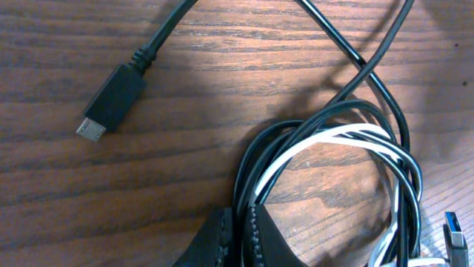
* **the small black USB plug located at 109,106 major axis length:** 30 mm
